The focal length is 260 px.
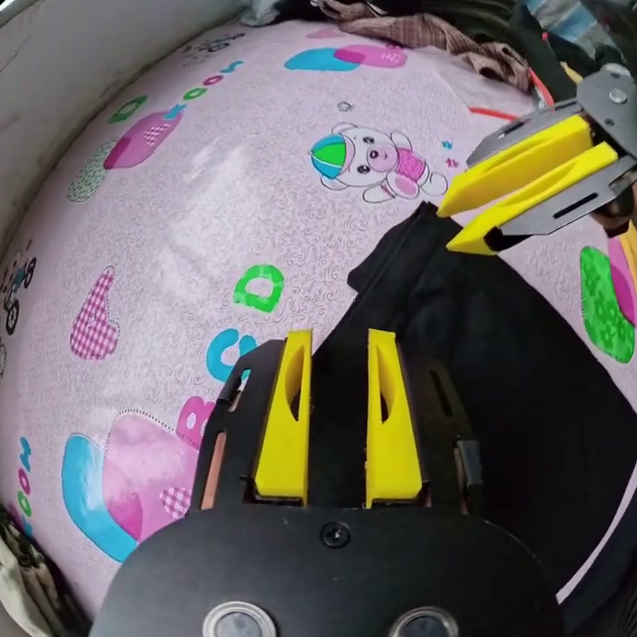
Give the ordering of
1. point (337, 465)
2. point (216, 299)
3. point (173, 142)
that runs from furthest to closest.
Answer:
point (173, 142), point (216, 299), point (337, 465)

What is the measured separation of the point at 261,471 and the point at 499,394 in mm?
185

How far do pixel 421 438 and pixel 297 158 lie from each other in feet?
0.93

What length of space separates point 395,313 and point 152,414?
0.22m

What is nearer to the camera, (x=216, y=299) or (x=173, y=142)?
(x=216, y=299)

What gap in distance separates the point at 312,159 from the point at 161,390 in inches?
10.52

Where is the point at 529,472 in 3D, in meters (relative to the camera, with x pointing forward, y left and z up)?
(0.145, -0.174, -0.123)

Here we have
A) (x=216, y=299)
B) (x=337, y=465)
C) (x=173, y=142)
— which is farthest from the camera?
(x=173, y=142)

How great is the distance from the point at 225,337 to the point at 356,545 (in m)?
0.19

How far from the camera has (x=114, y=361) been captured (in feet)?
0.68

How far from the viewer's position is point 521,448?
0.15 metres

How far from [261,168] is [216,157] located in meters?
0.07

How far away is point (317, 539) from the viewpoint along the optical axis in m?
0.04

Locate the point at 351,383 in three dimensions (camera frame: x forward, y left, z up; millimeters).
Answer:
(177, -23, -45)

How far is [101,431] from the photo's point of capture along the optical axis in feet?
0.62

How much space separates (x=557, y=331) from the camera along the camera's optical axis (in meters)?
0.17

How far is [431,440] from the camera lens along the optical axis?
6.9 centimetres

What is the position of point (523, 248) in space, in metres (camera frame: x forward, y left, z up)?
(0.210, -0.206, 0.076)

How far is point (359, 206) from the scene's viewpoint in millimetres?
231

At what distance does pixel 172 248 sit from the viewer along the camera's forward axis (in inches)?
9.17

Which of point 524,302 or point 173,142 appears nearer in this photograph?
point 524,302

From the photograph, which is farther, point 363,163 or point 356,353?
point 363,163

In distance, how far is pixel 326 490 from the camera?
0.514 feet
